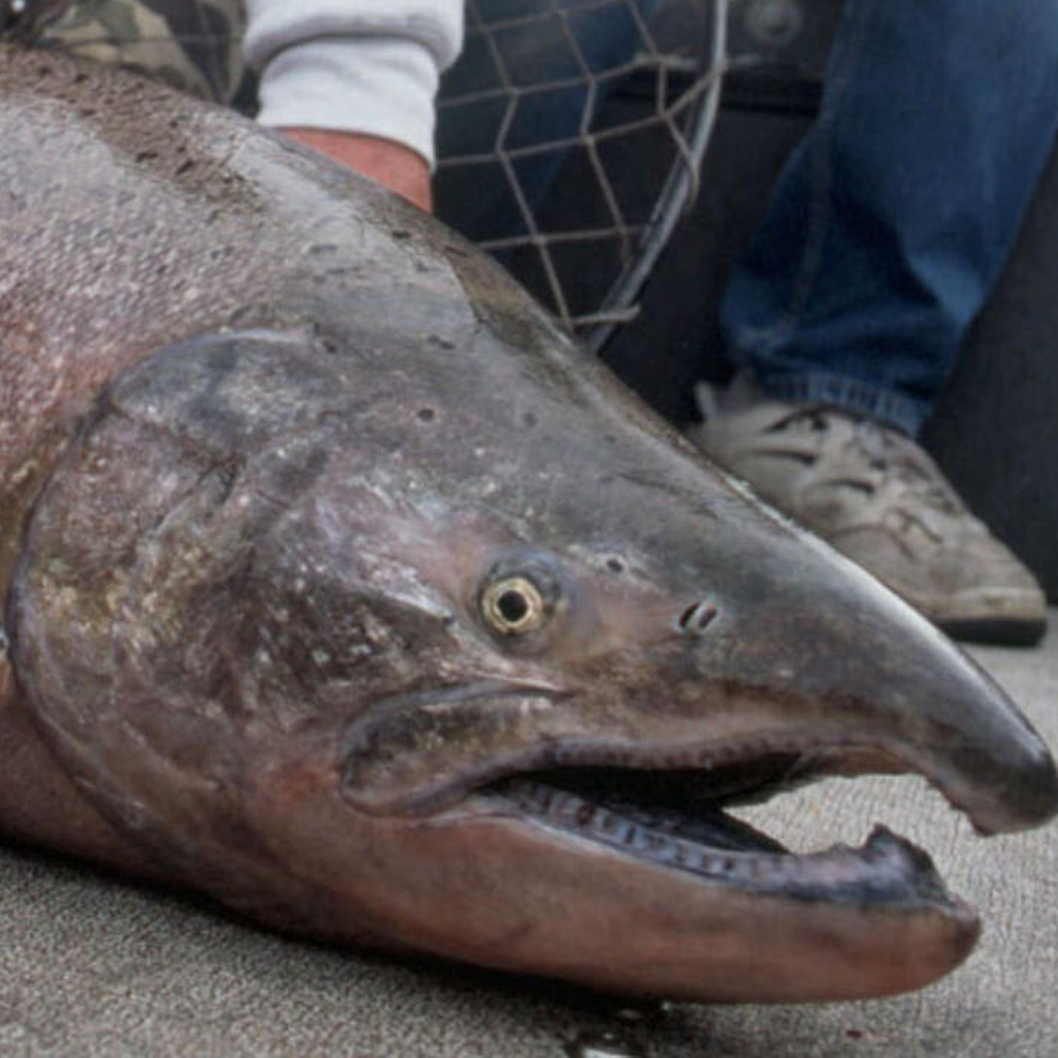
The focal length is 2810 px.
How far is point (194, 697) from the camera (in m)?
0.760
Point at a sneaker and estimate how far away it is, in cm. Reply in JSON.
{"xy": [876, 510], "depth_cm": 159.5}
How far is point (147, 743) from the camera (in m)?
0.767
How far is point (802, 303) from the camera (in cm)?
172.2
